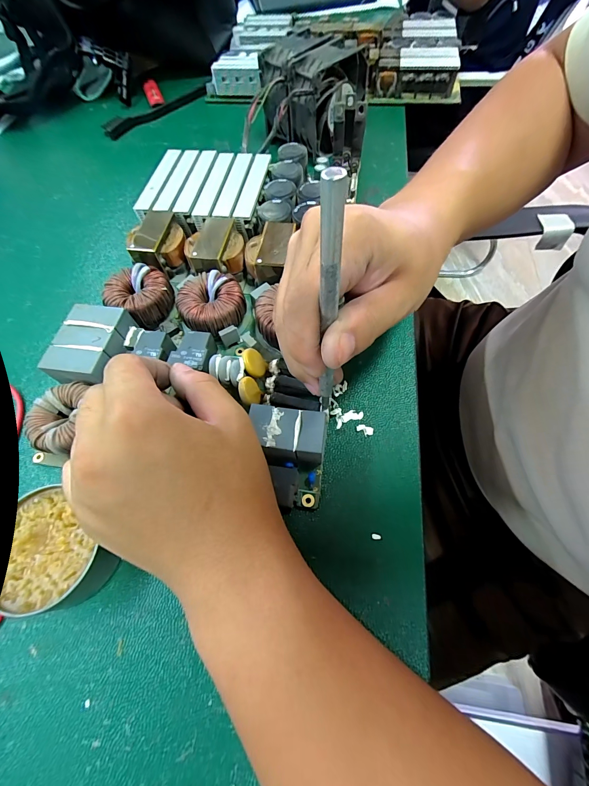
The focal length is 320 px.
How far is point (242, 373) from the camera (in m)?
0.24
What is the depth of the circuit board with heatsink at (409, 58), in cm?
43.6
